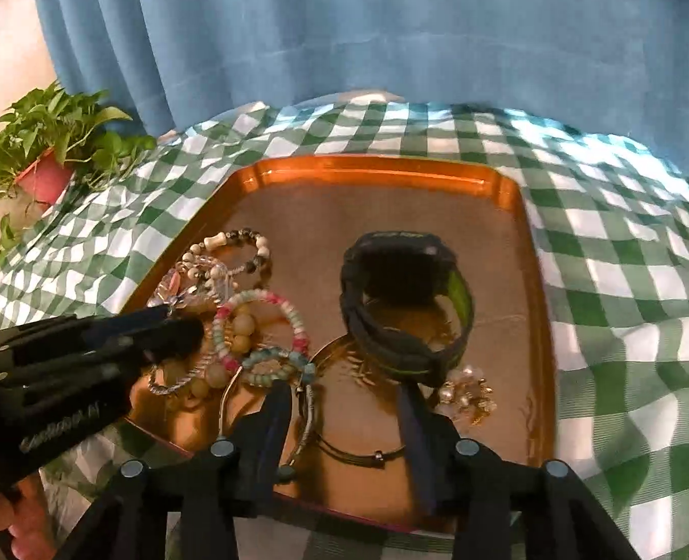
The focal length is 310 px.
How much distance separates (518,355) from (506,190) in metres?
0.14

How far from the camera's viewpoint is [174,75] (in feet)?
1.29

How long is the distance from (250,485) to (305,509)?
0.171 ft

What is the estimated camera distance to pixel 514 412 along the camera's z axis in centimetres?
11.4

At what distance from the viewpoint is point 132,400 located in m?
0.14

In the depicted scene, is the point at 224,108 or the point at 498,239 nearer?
the point at 498,239

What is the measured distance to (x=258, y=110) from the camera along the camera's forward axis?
16.88 inches

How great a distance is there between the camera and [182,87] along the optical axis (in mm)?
413

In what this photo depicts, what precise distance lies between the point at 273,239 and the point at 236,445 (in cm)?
17.0

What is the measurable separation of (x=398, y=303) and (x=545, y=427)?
98mm

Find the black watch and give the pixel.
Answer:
(406, 308)

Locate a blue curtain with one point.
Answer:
(347, 28)

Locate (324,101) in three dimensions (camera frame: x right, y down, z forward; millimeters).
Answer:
(-31, -281, 434)

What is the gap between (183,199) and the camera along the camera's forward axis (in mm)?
282

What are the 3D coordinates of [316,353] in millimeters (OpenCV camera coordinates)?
(-14, 36, 150)

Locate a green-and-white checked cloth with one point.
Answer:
(641, 287)

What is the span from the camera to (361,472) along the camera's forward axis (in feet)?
0.35

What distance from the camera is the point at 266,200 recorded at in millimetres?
270

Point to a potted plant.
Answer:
(54,147)

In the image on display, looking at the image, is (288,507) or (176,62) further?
(176,62)

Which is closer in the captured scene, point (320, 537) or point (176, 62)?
point (320, 537)
